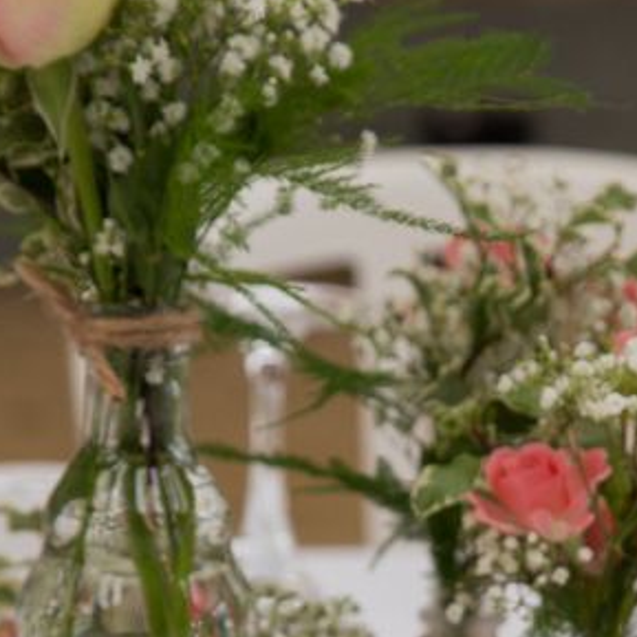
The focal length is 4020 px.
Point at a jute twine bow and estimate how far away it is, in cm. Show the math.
Location: (111, 327)
Edges: (16, 274), (199, 340)
Apparent size = √((199 − 16)² + (340 − 274)²) = 195 px
Physical size ≈ 6.0 cm
Distance = focal length × physical size / apparent size = 4020 × 6.0 / 195 = 123.7 cm
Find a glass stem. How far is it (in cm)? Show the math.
Location: (267, 444)
Edges: (263, 342), (270, 547)
Apparent size = √((270 − 263)² + (547 − 342)²) = 205 px
Physical size ≈ 8.3 cm
Distance = focal length × physical size / apparent size = 4020 × 8.3 / 205 = 162.8 cm
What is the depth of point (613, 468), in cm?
124.9
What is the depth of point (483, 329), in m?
1.354
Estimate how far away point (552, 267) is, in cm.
136.0
